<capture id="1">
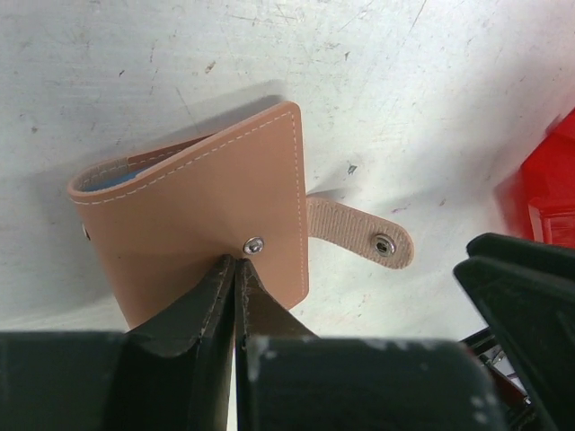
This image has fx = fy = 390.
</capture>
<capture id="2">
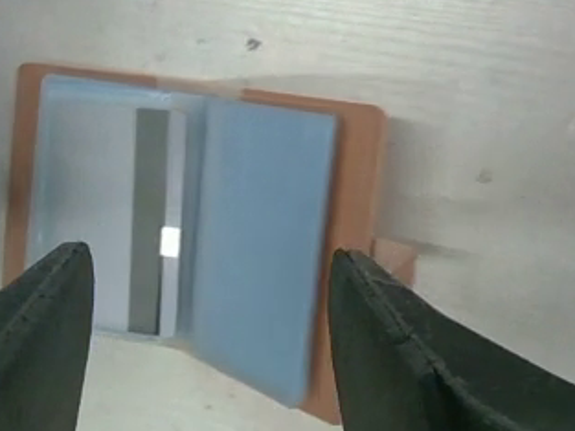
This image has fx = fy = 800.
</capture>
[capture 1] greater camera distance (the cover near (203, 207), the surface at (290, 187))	The surface at (290, 187)
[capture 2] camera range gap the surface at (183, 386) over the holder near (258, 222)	4cm
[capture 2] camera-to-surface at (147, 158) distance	29cm
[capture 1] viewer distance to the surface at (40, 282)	12cm
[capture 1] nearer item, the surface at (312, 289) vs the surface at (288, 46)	The surface at (288, 46)
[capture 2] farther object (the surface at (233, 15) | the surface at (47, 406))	The surface at (233, 15)
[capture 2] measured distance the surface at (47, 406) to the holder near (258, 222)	17cm
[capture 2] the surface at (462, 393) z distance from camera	8cm
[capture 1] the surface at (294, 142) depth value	14cm
